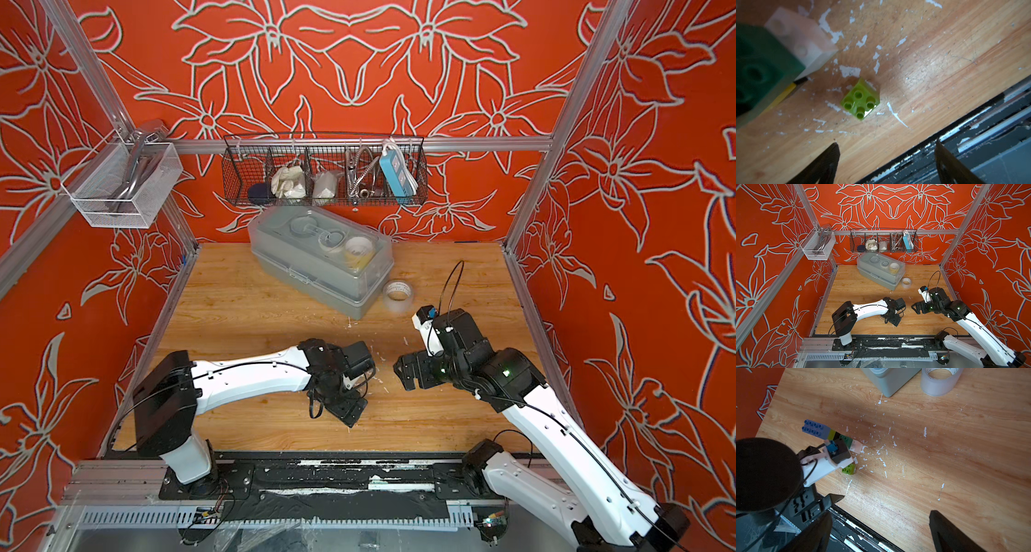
measured fingertip distance to the giraffe at (831, 435) (m):
0.24
